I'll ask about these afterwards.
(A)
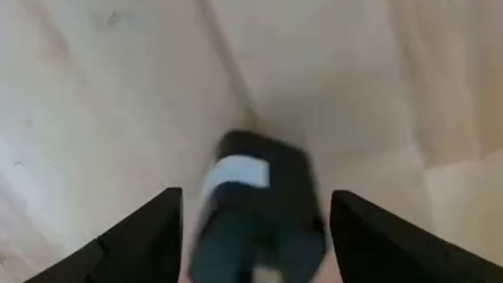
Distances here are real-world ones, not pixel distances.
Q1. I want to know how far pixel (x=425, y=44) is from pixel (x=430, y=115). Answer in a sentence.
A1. The Euclidean distance from pixel (x=425, y=44) to pixel (x=430, y=115) measures 2.2 cm.

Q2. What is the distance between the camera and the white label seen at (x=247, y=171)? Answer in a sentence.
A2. The white label seen at (x=247, y=171) has a depth from the camera of 11.0 cm.

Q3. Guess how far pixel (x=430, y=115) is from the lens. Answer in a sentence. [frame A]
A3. Pixel (x=430, y=115) lies at roughly 12.7 cm from the camera.

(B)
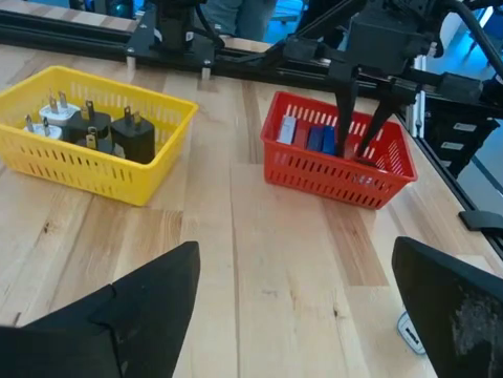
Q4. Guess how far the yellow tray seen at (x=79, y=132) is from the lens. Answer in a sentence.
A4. From where the picture was taken, the yellow tray seen at (x=79, y=132) is about 30.2 cm away.

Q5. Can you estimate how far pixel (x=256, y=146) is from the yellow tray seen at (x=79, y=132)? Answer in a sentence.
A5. The vector from the yellow tray seen at (x=79, y=132) to pixel (x=256, y=146) has a length of 18.7 cm.

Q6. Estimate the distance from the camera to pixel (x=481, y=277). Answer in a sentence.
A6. The camera sees pixel (x=481, y=277) at a depth of 7.3 cm.

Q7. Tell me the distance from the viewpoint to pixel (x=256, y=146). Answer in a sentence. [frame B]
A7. The camera sees pixel (x=256, y=146) at a depth of 40.5 cm.

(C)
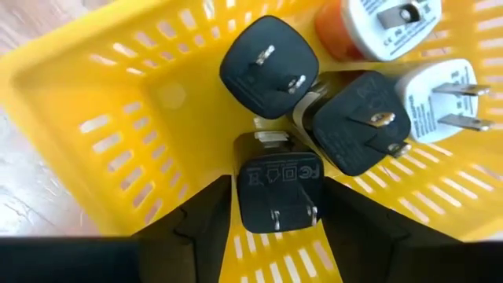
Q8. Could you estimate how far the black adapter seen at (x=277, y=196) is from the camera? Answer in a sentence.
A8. From the lens, the black adapter seen at (x=277, y=196) is about 8.9 cm away.

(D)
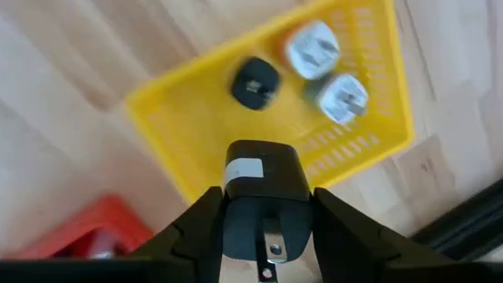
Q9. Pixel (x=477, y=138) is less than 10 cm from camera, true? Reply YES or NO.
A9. NO

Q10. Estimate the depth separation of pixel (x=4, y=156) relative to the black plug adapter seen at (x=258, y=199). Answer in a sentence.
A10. The offset in depth of pixel (x=4, y=156) relative to the black plug adapter seen at (x=258, y=199) is 10.9 cm.

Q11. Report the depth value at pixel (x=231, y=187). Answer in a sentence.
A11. In camera coordinates, pixel (x=231, y=187) has a depth of 9.5 cm.

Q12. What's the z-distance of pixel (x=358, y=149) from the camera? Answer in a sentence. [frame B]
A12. Pixel (x=358, y=149) lies at roughly 35.5 cm from the camera.

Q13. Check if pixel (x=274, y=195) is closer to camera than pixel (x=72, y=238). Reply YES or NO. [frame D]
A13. YES

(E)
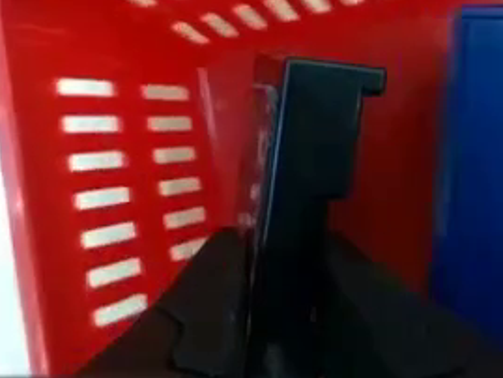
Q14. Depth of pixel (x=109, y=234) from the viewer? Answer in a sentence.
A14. From the lens, pixel (x=109, y=234) is about 11.6 cm away.

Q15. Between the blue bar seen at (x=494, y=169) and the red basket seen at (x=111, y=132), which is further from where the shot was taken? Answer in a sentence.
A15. Of the red basket seen at (x=111, y=132) and the blue bar seen at (x=494, y=169), the more distant from the viewpoint is the red basket.

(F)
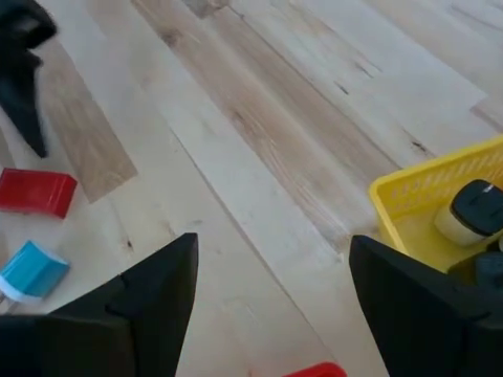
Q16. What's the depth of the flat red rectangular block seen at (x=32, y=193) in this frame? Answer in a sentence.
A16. Along the camera's viewing axis, the flat red rectangular block seen at (x=32, y=193) is 26.8 cm out.

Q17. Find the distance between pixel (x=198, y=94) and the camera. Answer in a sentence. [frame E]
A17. Measured from the camera, pixel (x=198, y=94) is 14.7 cm away.

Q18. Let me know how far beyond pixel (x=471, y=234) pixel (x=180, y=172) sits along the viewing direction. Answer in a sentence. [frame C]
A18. The offset in depth of pixel (x=180, y=172) relative to pixel (x=471, y=234) is 3.7 cm.

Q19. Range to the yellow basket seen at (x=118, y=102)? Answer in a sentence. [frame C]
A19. The distance between the lens and the yellow basket seen at (x=118, y=102) is 9.5 cm.

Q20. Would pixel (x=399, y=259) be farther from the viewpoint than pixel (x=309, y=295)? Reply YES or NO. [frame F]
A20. NO

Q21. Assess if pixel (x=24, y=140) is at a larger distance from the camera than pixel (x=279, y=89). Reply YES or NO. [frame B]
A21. NO

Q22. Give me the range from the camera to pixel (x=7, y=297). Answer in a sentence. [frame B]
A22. The image puts pixel (x=7, y=297) at a depth of 22.5 cm.

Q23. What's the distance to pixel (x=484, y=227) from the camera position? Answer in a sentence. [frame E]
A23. Measured from the camera, pixel (x=484, y=227) is 9.6 cm away.

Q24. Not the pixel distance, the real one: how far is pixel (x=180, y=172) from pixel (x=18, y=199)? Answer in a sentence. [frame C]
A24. Measured in 3D, the distance from pixel (x=180, y=172) to pixel (x=18, y=199) is 8.0 cm.

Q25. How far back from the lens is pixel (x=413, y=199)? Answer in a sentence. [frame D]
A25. The range from the camera to pixel (x=413, y=199) is 30.6 cm.

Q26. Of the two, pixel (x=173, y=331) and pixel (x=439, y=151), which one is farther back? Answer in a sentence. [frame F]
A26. Comparing pixel (x=439, y=151) and pixel (x=173, y=331), the more distant object is pixel (x=439, y=151).

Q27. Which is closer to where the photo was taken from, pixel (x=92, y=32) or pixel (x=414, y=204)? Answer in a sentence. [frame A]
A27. Between pixel (x=92, y=32) and pixel (x=414, y=204), the one more in the foreground is pixel (x=92, y=32).

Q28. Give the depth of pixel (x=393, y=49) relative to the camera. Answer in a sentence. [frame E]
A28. Looking through the camera, pixel (x=393, y=49) is about 13.2 cm away.

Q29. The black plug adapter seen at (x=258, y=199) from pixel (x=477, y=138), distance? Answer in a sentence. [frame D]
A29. A string stretched from the black plug adapter seen at (x=258, y=199) to pixel (x=477, y=138) would measure 29.6 cm.

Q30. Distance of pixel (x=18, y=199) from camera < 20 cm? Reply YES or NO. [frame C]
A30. YES

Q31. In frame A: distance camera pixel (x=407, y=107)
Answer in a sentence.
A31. Pixel (x=407, y=107) appears at a camera distance of 12.5 cm.

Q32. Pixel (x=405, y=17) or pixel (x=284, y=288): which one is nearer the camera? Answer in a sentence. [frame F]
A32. Of pixel (x=405, y=17) and pixel (x=284, y=288), nearest the camera position is pixel (x=284, y=288).

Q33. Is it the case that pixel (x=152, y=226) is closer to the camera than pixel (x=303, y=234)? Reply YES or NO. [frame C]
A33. YES

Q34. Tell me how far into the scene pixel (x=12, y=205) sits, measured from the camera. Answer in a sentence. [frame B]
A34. The depth of pixel (x=12, y=205) is 28.2 cm.

